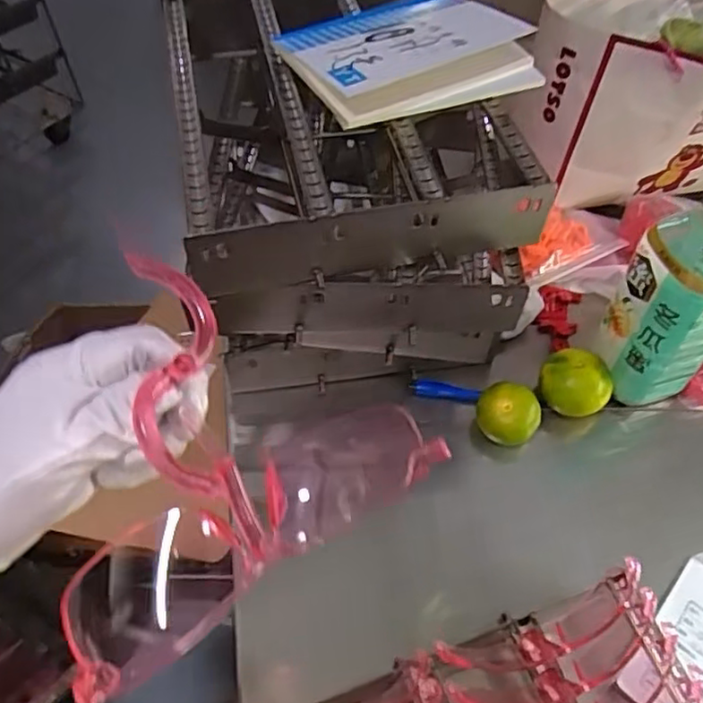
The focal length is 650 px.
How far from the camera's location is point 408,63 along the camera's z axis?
0.468 meters

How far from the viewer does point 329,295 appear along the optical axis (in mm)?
467

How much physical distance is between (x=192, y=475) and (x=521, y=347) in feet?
1.608

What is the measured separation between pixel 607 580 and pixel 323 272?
0.290 meters

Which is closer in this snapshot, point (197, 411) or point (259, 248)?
point (197, 411)

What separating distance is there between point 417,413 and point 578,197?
1.042 feet

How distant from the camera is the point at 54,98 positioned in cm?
216.8

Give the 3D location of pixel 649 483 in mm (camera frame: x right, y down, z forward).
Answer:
(304, 134, 652)

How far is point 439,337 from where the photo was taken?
532mm

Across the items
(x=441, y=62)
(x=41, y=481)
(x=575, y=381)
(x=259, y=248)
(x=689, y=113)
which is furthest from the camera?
(x=689, y=113)

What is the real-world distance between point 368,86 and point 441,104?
0.208ft

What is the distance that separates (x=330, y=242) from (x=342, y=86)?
12.3cm

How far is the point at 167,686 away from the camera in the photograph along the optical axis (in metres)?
1.023

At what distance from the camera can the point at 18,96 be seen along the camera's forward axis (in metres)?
2.203

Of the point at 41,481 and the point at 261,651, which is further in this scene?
the point at 261,651

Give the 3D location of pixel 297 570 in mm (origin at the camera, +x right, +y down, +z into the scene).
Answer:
(-58, 239, 721)

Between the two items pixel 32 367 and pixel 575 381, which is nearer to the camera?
pixel 32 367

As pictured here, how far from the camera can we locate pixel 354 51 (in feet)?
1.579

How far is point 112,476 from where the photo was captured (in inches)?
10.92

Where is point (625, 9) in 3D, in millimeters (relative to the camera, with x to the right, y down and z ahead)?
(327, -407, 751)

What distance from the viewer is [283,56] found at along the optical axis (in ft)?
1.646

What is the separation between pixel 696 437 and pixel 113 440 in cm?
59.1

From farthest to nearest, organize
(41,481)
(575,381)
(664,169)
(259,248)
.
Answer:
(664,169) > (575,381) > (259,248) > (41,481)
